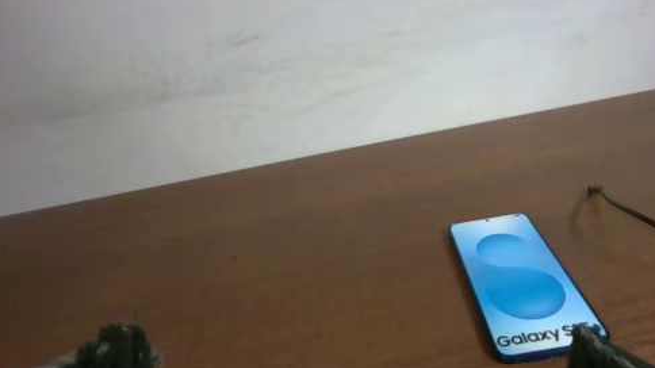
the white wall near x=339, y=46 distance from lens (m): 0.569
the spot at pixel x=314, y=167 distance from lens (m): 0.602
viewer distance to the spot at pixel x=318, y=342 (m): 0.328
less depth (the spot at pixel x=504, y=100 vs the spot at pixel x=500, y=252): spot at pixel x=500, y=252
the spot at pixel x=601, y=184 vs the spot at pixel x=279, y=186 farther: spot at pixel x=279, y=186
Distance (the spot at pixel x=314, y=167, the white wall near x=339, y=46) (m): 0.160
